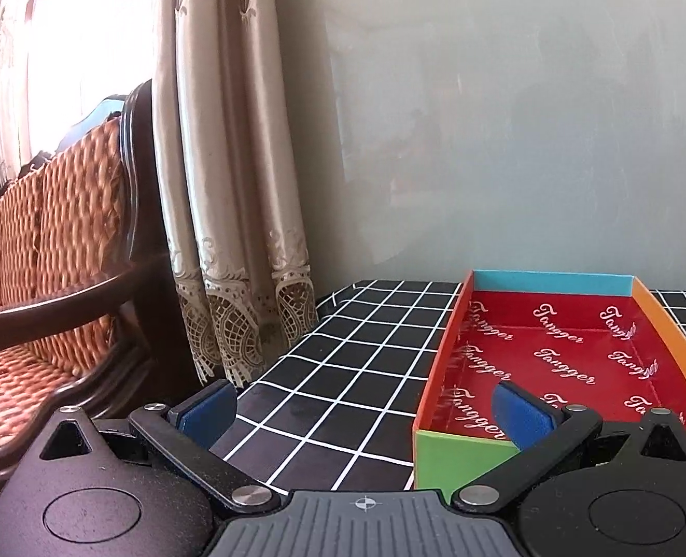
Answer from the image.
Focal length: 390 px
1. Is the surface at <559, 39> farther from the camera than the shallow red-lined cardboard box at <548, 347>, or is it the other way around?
the surface at <559, 39>
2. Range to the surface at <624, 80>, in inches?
14.2 in
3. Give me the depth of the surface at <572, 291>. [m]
0.324 m
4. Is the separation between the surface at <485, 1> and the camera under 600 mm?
yes
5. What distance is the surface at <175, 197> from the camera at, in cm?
50.7 cm
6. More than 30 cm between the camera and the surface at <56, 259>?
yes
